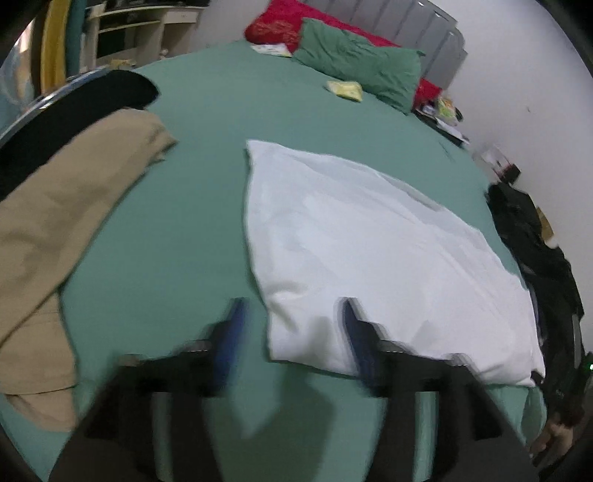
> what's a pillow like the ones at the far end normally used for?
it's used to support your head while you sleep or rest.
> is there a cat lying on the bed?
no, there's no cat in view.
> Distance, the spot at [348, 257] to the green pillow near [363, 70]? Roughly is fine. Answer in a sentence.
The segment joining the spot at [348, 257] and the green pillow near [363, 70] has a length of 1.02 metres.
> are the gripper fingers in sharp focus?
no, they look quite blurry compared with the cloth behind them.
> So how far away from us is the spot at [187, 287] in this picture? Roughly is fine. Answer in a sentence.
The z-distance from the camera to the spot at [187, 287] is 0.13 metres.
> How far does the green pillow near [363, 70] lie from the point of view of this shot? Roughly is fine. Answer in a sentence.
From the viewpoint of this photo, the green pillow near [363, 70] is 0.77 metres away.
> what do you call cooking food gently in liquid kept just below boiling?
simmering
